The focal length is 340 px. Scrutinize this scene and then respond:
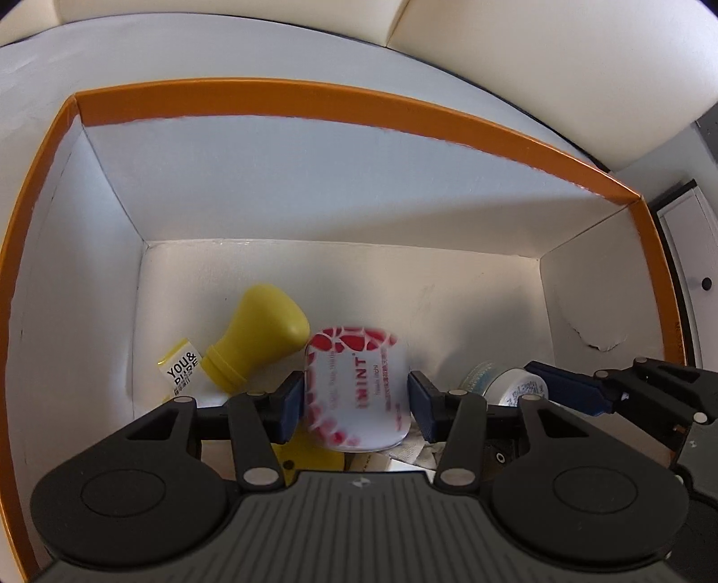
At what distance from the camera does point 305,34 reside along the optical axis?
0.285 meters

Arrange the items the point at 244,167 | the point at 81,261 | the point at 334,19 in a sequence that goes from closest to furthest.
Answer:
the point at 81,261 < the point at 244,167 < the point at 334,19

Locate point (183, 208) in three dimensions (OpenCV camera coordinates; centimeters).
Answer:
(-8.6, -4.8, 14.6)

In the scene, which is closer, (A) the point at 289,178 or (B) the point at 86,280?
(B) the point at 86,280

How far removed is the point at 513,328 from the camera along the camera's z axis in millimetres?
228

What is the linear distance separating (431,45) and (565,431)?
1.362 feet

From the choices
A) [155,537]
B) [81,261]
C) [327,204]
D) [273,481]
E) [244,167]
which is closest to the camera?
[155,537]

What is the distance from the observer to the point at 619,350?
174 millimetres

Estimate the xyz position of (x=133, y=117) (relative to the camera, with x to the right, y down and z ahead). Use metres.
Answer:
(-0.079, -0.066, 0.085)

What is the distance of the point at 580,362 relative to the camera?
0.205 metres

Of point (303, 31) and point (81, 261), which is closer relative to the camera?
point (81, 261)

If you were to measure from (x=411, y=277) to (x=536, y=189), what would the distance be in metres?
0.096

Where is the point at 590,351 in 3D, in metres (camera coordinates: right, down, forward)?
(0.165, 0.033, 0.197)

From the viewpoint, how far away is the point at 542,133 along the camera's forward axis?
373 millimetres

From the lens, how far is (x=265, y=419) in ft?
0.317

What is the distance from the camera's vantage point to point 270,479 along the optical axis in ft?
0.200

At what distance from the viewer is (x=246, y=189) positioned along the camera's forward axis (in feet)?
0.473

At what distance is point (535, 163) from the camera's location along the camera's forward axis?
138 mm

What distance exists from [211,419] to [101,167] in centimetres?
11.1

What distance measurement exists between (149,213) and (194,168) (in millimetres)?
42

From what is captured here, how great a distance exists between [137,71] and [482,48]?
37.6 cm

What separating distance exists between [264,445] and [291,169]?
11.1cm

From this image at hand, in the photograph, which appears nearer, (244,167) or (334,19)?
(244,167)
